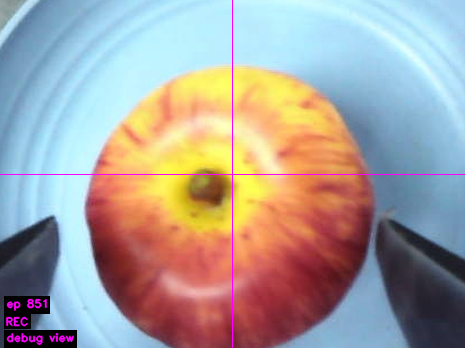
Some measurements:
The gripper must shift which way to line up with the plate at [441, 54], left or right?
The lateral correction needed for the plate at [441, 54] is to the right.
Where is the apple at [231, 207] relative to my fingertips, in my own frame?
The fingertips will meet the apple at [231, 207] after a gripper-frame move of 0.1 in to the right, 0.7 in up and 0.8 in back.
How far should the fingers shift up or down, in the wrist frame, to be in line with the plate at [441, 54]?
The up/down move of the end effector in its own frame that lines it up with the plate at [441, 54] is 1.3 in up.
